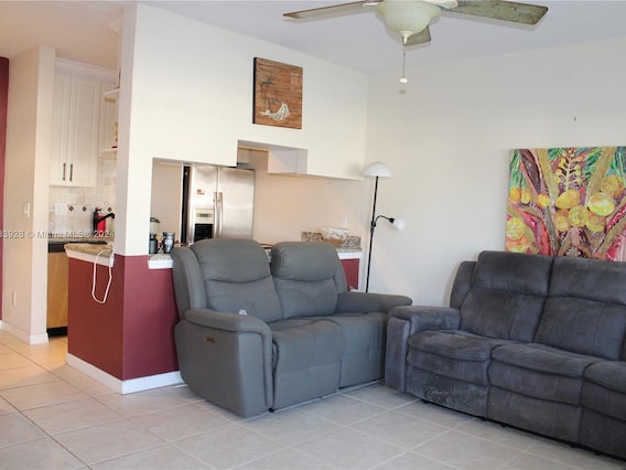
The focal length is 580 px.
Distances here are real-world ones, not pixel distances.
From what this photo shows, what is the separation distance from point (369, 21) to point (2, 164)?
374cm

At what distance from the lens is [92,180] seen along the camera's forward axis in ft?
19.2

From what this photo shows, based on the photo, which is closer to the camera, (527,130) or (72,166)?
(527,130)

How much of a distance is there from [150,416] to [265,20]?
269 centimetres

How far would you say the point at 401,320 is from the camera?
13.3 ft

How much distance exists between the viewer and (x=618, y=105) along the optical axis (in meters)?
4.01

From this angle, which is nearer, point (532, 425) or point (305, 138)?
point (532, 425)

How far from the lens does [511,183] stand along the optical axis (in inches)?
175

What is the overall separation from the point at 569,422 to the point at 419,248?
2120 millimetres

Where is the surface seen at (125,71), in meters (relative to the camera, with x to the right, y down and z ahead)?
(-1.24, -1.08, 3.89)

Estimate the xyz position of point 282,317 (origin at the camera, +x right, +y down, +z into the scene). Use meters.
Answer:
(-0.22, 0.61, 4.33)

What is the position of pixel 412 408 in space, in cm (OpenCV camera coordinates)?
(67, 116, 389)

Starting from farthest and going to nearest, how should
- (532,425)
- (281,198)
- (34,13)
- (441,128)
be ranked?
1. (281,198)
2. (441,128)
3. (34,13)
4. (532,425)

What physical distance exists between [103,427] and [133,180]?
60.7 inches

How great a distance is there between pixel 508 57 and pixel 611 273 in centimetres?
185

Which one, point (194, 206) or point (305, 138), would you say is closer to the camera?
point (305, 138)

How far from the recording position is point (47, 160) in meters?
5.10

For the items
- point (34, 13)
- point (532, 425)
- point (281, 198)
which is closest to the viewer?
point (532, 425)

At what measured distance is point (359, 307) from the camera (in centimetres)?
463

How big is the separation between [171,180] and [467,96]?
3.27 m

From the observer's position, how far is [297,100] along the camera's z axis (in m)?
4.81

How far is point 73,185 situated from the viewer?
5715 millimetres

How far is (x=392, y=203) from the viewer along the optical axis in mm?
5290
